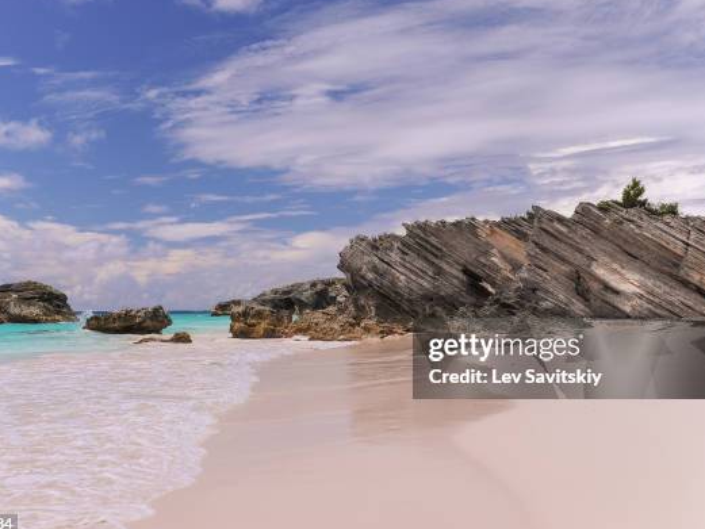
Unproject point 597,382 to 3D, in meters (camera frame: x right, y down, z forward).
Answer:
(4.94, 2.38, 12.54)

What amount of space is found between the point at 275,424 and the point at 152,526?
496 cm

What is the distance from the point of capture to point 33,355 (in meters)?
28.4

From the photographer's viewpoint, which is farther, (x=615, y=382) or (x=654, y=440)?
(x=615, y=382)

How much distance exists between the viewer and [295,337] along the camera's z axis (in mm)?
41867

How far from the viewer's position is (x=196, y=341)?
130ft

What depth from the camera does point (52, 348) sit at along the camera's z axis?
33.2m

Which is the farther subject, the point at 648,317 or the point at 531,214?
the point at 531,214

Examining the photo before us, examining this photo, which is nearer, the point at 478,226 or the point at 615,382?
the point at 615,382

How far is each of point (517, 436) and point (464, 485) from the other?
238 cm

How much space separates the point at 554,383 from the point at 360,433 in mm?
5691

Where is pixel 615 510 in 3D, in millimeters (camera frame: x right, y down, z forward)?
(2344, 2202, 5546)

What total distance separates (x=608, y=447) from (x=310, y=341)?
30288 millimetres

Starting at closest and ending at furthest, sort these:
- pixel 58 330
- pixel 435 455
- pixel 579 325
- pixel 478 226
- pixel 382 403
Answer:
1. pixel 435 455
2. pixel 382 403
3. pixel 579 325
4. pixel 478 226
5. pixel 58 330

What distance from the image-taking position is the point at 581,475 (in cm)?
655

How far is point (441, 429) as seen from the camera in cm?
931

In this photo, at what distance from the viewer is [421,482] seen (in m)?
6.60

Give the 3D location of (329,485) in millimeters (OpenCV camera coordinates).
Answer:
(-250, 2389, 6649)

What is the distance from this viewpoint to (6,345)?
3598 cm

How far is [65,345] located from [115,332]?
55.7ft

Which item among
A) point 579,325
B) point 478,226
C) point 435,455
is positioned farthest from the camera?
point 478,226

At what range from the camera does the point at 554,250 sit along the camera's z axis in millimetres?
22239

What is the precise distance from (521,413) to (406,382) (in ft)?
18.1
